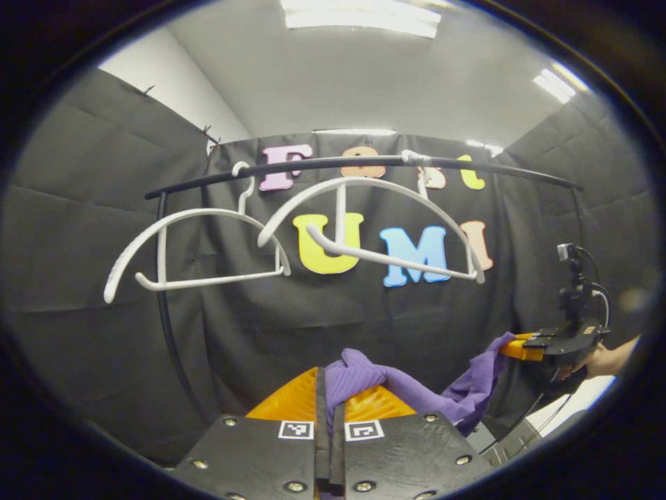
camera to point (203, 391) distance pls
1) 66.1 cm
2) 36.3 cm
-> 1)
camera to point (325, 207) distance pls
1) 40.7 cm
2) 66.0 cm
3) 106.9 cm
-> 3)
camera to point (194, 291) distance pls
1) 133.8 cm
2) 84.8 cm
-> 2)
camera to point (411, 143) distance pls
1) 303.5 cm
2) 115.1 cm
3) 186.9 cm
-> 2)
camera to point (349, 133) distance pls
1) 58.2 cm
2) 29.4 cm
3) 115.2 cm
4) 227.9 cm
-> 3)
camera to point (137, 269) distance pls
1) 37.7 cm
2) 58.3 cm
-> 2)
